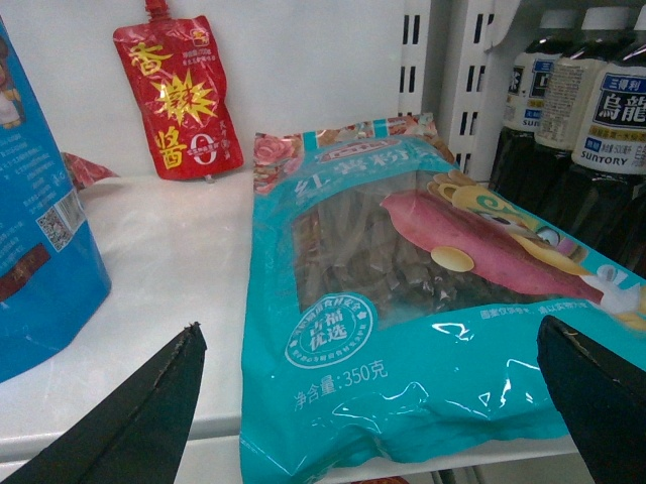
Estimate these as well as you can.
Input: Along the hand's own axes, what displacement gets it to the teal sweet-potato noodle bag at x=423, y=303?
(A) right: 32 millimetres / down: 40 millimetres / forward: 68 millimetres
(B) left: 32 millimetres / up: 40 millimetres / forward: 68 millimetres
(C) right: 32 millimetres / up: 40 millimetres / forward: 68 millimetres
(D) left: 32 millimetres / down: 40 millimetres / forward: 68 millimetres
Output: (A)
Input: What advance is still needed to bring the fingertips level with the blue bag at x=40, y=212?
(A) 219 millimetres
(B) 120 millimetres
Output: (B)
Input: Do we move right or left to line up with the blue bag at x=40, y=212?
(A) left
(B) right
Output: (A)
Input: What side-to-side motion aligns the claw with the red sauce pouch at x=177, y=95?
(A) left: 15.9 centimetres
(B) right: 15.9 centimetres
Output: (A)
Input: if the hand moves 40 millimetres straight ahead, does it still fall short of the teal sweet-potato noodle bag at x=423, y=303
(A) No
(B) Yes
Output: (B)
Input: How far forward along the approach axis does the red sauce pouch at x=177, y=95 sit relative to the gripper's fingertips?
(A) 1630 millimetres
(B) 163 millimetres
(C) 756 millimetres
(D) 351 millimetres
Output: (D)
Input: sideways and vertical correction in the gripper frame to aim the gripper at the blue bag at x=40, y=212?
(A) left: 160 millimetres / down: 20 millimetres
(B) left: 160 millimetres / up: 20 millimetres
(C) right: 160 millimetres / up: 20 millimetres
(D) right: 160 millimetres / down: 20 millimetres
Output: (A)
